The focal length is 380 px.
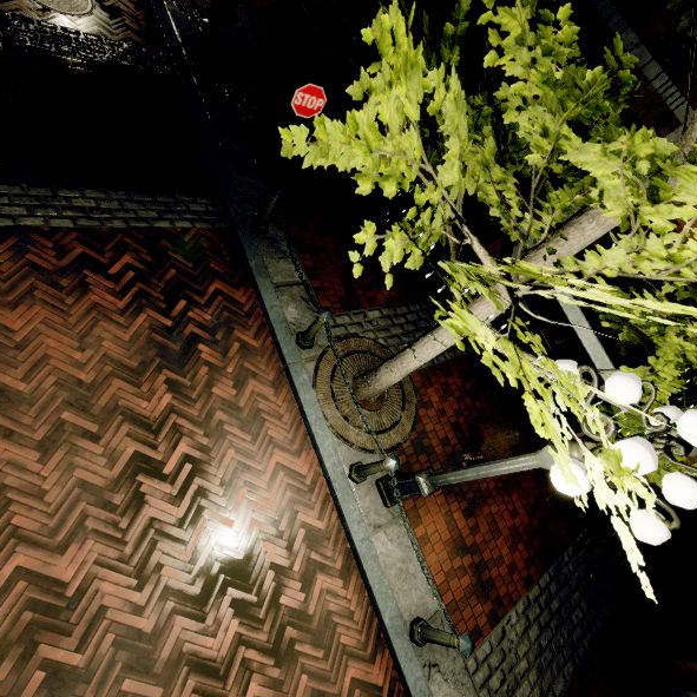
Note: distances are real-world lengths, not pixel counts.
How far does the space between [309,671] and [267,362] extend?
140 inches

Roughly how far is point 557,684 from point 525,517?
2172 mm

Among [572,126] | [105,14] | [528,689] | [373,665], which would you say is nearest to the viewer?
[572,126]

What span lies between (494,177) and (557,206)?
46cm

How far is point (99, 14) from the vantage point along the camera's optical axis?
6327 millimetres

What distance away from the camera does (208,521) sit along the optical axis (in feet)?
13.6

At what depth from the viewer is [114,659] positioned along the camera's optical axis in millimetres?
3363

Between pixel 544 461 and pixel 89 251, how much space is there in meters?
5.55

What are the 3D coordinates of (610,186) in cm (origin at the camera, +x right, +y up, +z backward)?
(139, 86, -200)

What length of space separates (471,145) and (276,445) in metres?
3.93

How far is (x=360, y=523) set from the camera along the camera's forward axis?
484 cm

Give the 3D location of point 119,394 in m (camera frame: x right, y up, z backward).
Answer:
(-2.55, -0.51, -4.21)

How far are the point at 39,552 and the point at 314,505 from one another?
2.72 metres

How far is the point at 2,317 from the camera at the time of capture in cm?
397

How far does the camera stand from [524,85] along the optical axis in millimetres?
1912

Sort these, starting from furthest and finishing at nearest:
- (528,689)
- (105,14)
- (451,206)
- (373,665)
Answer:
(105,14) → (528,689) → (373,665) → (451,206)

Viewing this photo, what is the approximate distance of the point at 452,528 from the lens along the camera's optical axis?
18.2 ft

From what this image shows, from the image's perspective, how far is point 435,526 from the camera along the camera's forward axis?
5.42 metres

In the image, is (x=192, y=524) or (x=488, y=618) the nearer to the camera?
(x=192, y=524)

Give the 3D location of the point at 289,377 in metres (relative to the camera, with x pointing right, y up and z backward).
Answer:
(-0.83, -0.41, -5.27)

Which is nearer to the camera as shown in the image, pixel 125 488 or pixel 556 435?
pixel 556 435

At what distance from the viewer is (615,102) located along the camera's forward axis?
3.70m

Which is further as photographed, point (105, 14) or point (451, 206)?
point (105, 14)
